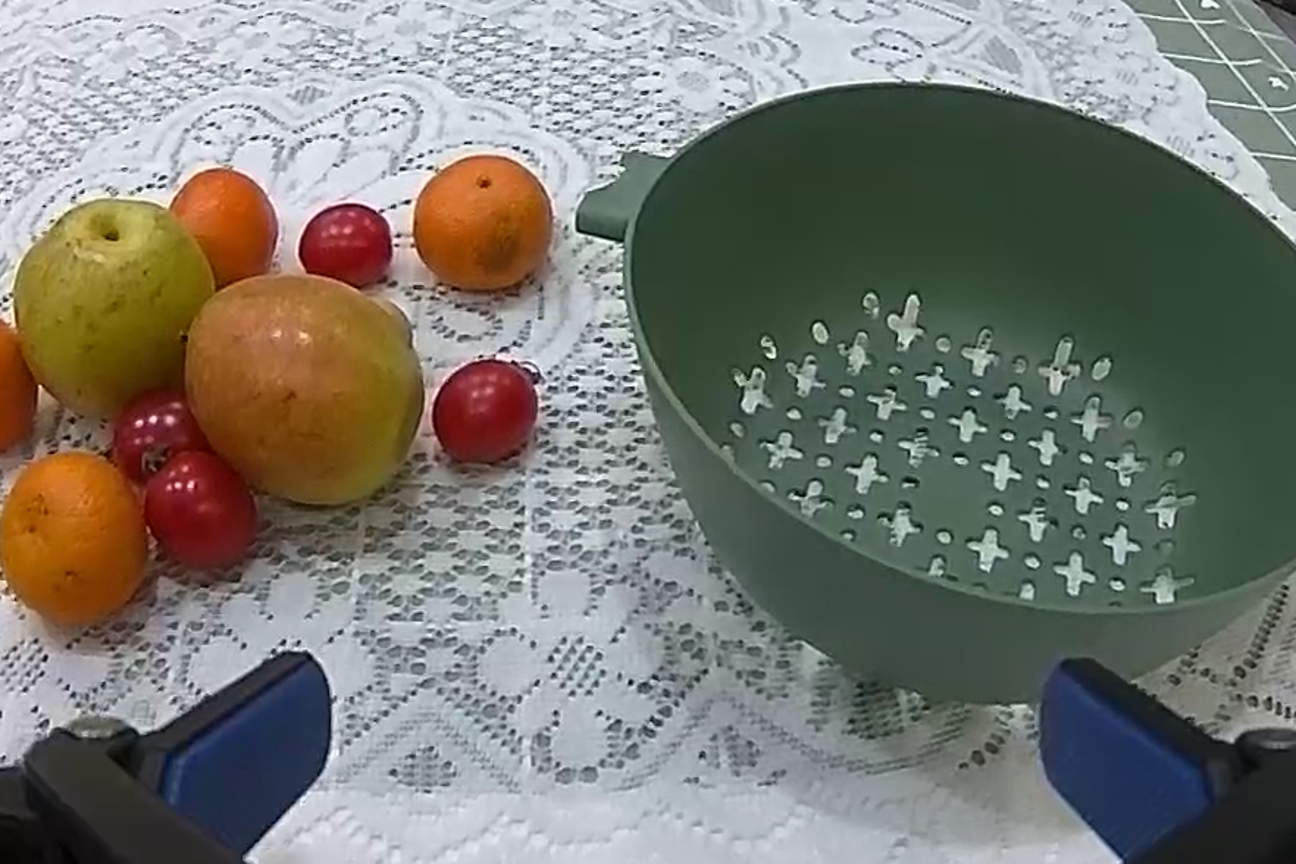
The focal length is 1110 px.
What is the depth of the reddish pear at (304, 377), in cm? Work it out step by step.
Actual size ≈ 6.0 cm
Edges: (292, 503), (315, 276)
Size in pixels = √((315 − 292)² + (503 − 276)²) = 228 px
Distance = focal length × actual size / size in pixels = 1110 × 6.0 / 228 = 29.2 cm
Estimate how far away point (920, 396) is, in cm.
35.1
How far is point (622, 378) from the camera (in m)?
0.348
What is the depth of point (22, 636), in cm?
26.3
